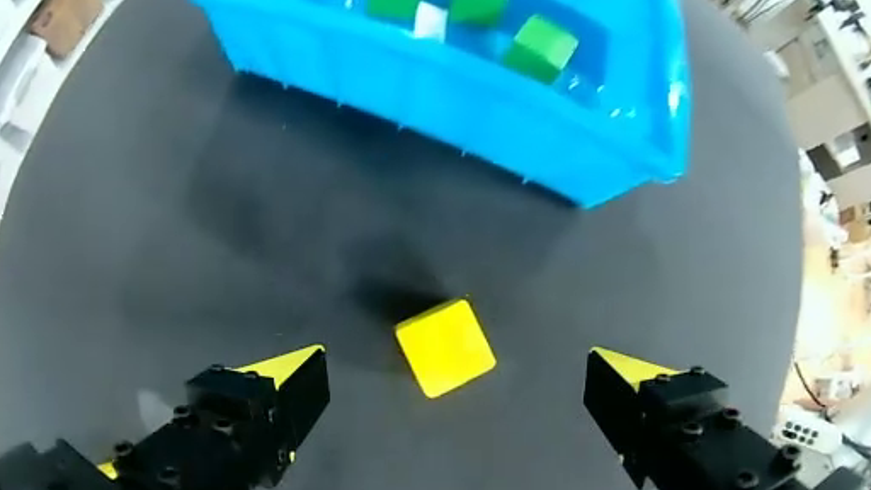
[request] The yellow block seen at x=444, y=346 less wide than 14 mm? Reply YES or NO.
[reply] NO
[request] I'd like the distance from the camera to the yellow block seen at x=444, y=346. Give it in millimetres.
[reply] It's about 131 mm away.
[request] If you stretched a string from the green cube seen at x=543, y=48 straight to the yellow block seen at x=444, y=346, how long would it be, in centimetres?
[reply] That's roughly 15 cm.
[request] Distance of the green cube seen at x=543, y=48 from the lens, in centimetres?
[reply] 17 cm, roughly.
